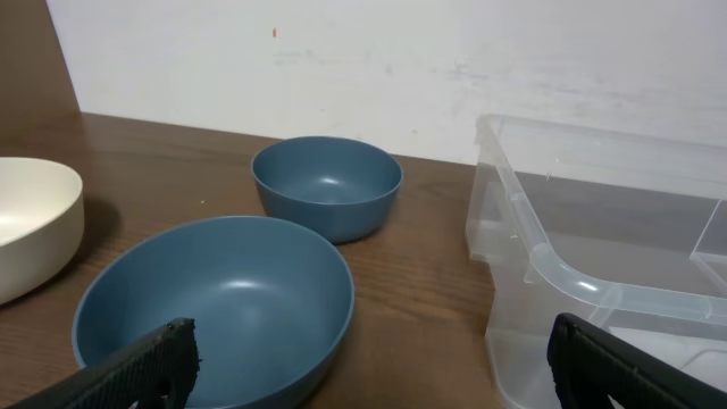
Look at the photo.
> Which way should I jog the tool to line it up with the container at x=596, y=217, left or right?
right
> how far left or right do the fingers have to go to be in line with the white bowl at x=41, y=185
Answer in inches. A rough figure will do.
left 12
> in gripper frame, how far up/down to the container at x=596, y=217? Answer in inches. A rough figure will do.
down 5
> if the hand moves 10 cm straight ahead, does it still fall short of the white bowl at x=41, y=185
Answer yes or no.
yes
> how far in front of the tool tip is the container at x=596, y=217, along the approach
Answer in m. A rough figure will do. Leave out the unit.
0.31
